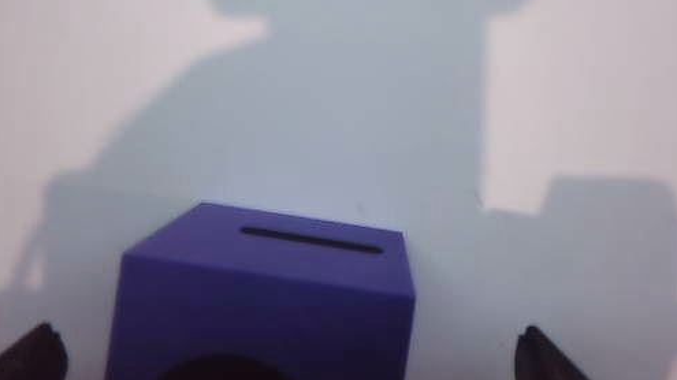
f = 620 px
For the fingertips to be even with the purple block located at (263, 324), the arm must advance 7 mm.
